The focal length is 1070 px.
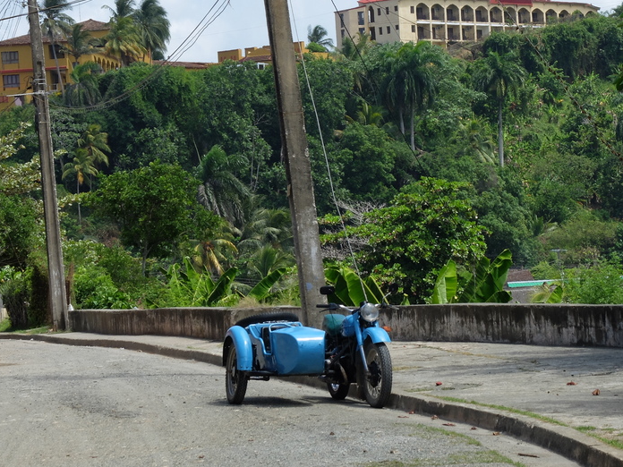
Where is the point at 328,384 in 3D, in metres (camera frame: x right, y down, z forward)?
(0.19, 1.76, 12.47)

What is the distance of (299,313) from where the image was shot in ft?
65.4

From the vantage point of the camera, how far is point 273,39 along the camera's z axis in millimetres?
15470

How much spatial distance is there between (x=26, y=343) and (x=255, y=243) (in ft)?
127

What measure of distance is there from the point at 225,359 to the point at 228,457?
423 cm

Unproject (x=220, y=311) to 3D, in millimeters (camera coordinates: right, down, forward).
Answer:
(-1890, 1630, 22278)

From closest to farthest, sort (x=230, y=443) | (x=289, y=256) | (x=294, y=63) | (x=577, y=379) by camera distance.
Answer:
(x=230, y=443)
(x=577, y=379)
(x=294, y=63)
(x=289, y=256)

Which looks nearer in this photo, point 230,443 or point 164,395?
point 230,443

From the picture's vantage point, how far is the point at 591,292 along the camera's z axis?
18416mm

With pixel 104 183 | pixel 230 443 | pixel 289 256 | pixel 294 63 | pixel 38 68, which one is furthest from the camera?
pixel 289 256

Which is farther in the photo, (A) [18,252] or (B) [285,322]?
(A) [18,252]

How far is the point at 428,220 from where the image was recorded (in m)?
34.6

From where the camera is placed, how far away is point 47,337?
30349 mm

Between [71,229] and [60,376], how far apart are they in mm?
61115

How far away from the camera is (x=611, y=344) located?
15652 millimetres

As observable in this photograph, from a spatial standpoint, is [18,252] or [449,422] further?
[18,252]

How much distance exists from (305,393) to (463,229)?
22.4 metres

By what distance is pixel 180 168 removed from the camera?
4192 centimetres

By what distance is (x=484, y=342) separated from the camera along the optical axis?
18178mm

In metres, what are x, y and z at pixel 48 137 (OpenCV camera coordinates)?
(-7.63, -2.80, 31.16)

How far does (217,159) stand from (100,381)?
60.6m

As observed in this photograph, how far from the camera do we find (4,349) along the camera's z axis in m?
25.5

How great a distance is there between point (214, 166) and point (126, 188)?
35915mm
